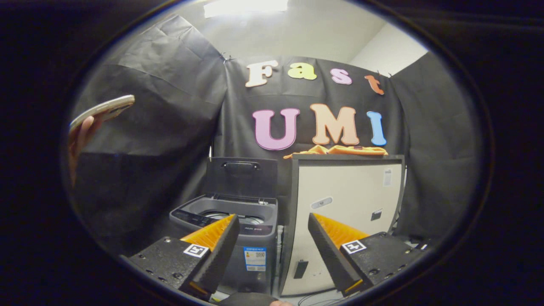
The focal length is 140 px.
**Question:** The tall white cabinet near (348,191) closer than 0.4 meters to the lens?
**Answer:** Yes

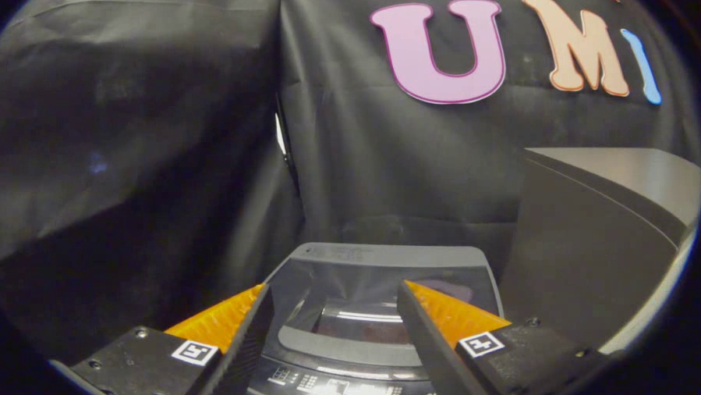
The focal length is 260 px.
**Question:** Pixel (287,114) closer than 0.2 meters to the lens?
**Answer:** No

